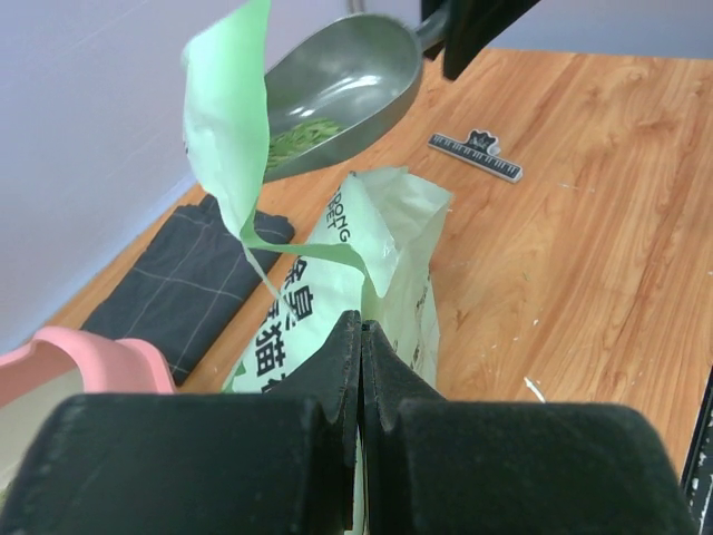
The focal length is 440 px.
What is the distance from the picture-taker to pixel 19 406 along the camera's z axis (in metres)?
0.411

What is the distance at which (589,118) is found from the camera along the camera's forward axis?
56.7cm

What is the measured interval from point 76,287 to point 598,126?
2.472ft

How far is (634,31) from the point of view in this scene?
2.096 ft

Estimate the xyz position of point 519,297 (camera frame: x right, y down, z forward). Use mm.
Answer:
(155, 25, 432)

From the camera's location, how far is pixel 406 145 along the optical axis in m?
0.630

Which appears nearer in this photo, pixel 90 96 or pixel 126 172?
pixel 90 96

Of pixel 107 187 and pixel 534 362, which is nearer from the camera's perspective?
pixel 534 362

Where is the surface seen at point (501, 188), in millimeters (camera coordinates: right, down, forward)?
(169, -101, 530)

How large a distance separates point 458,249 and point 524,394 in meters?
0.177

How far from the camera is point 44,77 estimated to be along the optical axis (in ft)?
1.731

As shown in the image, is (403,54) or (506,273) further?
(506,273)

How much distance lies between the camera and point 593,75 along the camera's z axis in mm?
622

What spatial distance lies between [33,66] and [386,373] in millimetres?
642

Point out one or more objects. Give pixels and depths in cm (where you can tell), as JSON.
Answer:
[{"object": "small black clip", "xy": [476, 154], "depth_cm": 56.4}, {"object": "green-and-white bag", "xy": [390, 234]}, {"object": "little litter", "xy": [295, 138], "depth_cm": 26.6}, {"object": "dark grey folded cloth", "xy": [191, 280], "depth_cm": 53.1}]

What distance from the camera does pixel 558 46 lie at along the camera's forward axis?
0.706 metres

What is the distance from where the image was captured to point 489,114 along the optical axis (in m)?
0.627

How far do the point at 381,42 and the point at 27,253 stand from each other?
0.563 metres
